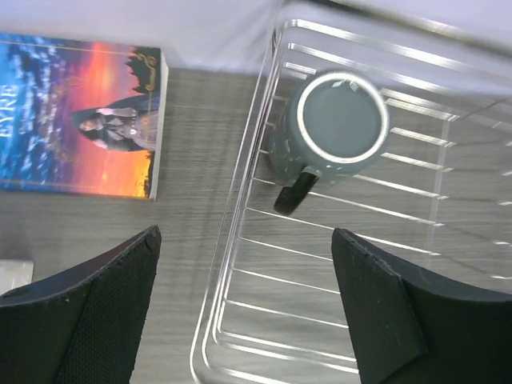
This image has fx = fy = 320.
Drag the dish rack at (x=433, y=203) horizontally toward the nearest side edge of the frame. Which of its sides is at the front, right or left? Right.
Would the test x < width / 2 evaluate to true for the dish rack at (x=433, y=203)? No.
